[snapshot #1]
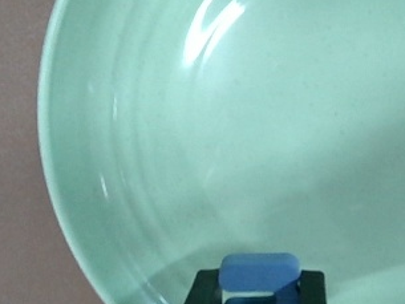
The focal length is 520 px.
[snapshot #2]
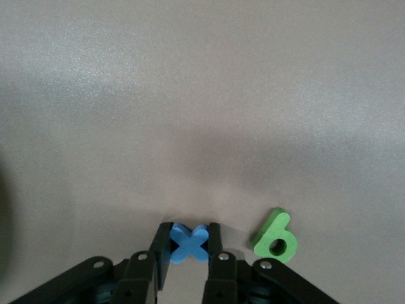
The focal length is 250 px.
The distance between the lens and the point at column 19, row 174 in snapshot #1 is 203 mm.
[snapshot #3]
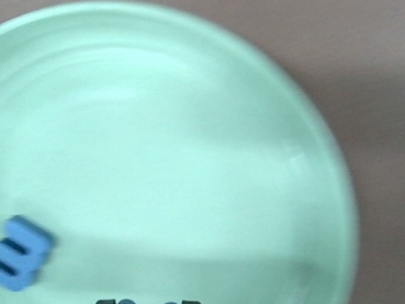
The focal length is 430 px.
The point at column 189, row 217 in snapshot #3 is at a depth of 197 mm.
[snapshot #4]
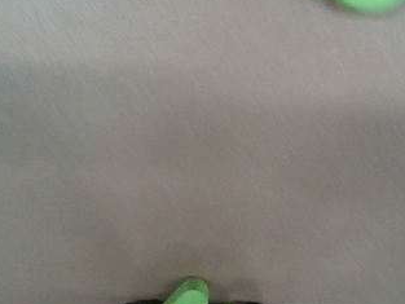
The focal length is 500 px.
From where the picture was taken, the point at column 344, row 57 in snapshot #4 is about 139 mm away.
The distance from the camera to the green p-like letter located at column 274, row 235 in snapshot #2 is 149 mm.
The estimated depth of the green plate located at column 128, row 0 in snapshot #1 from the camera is 161 mm.
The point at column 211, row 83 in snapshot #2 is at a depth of 142 mm.
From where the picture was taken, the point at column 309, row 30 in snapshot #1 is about 158 mm away.
